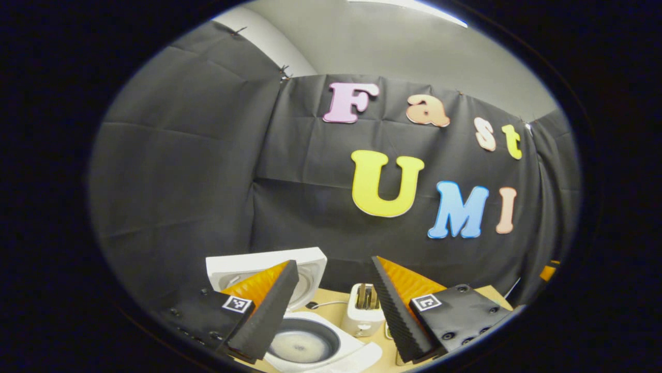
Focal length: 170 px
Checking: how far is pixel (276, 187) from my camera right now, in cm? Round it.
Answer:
~81 centimeters.
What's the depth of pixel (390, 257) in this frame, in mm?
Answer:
~727 millimeters.
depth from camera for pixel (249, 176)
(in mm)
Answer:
~794 millimeters.
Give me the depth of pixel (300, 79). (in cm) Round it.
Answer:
~86 centimeters.
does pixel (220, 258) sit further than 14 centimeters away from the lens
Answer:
Yes.
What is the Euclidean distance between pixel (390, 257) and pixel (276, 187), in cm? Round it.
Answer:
~71 centimeters.
